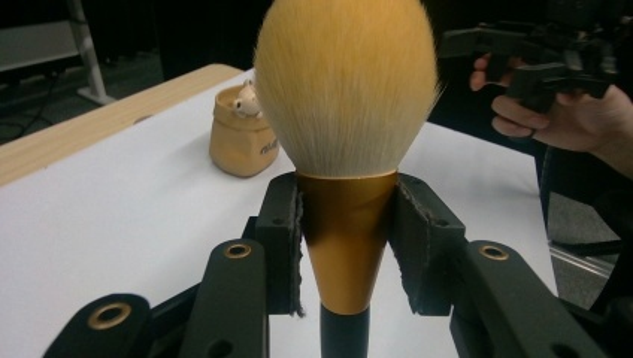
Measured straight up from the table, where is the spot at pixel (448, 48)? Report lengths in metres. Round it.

0.16 meters

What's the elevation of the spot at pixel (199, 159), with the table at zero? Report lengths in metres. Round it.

0.00 meters

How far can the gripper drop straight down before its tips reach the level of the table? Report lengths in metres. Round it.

0.16 meters

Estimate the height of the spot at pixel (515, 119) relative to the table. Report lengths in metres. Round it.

0.11 meters

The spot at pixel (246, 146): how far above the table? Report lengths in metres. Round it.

0.04 meters

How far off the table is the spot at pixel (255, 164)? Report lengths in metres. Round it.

0.02 meters

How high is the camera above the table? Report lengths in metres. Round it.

0.24 meters

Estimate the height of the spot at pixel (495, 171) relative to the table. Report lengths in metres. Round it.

0.00 meters

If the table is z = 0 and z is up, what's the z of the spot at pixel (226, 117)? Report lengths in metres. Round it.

0.07 meters

